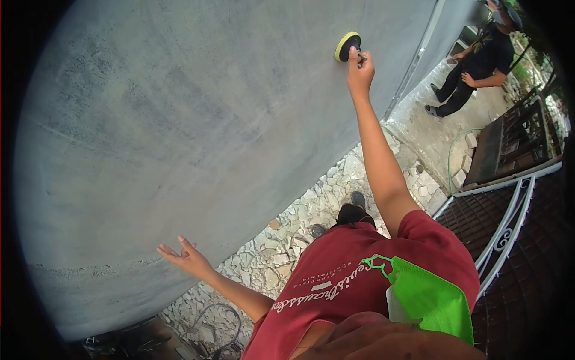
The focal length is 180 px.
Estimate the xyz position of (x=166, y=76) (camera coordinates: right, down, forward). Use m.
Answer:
(-0.168, -0.132, 0.168)

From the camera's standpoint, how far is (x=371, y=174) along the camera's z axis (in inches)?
16.77

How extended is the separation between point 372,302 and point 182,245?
1.436 ft

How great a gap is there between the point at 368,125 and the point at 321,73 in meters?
0.17

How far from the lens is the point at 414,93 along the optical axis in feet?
5.28

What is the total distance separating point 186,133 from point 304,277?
0.35m

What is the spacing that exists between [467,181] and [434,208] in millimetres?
494

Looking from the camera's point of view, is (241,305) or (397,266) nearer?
(397,266)

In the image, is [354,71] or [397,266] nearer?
[397,266]

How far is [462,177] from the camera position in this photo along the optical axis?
129.7cm

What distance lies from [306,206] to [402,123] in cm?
121.7

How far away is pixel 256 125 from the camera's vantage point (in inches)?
16.11

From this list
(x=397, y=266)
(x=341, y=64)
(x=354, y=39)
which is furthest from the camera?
(x=341, y=64)

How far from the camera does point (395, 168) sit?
15.81 inches

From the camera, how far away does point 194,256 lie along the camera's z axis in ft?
1.25

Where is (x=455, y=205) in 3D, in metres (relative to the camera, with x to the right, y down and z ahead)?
(1.418, 0.236, 1.152)

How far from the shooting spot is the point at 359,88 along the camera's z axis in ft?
1.27

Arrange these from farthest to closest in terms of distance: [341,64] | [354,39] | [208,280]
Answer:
[341,64] → [208,280] → [354,39]

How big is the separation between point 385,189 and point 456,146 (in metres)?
1.90

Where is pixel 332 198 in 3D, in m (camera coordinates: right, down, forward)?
(0.318, 0.177, 1.569)

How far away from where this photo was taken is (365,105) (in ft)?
1.31

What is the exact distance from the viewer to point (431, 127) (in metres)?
1.46
